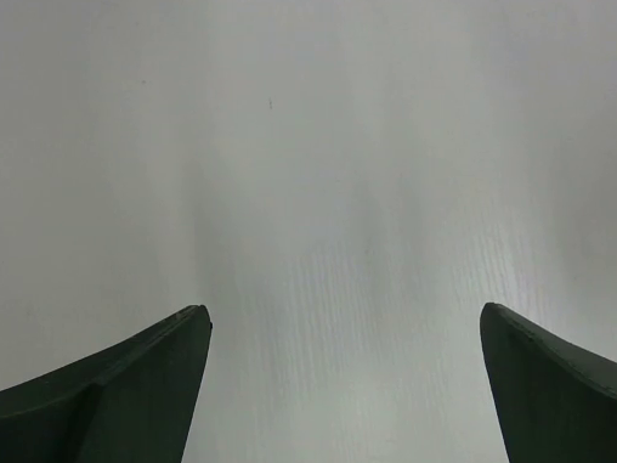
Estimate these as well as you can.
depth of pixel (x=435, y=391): 304 mm
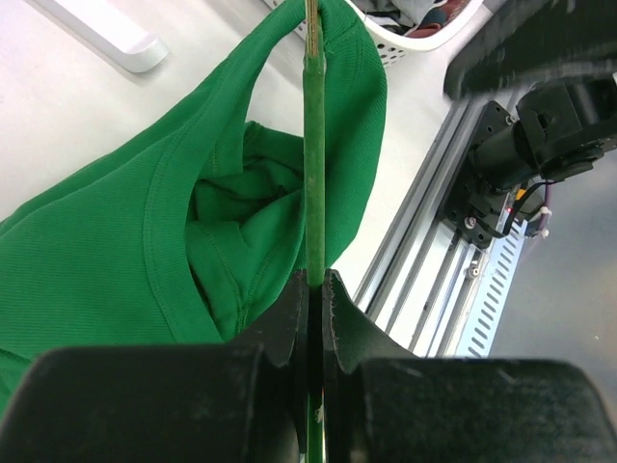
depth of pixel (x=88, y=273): 219 mm
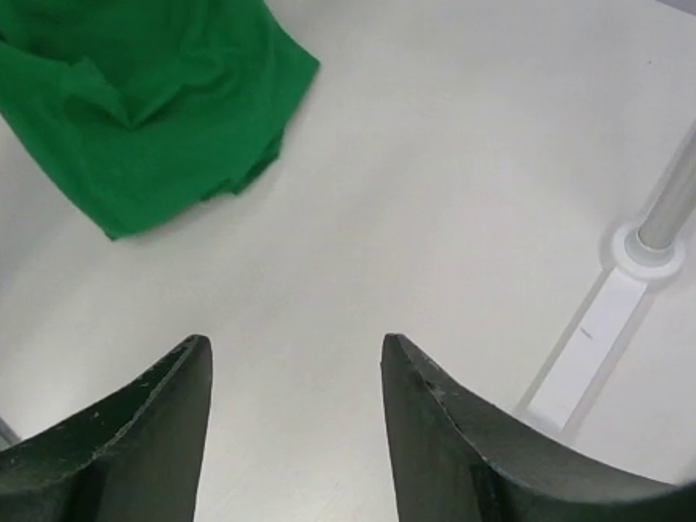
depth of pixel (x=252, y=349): 519 mm
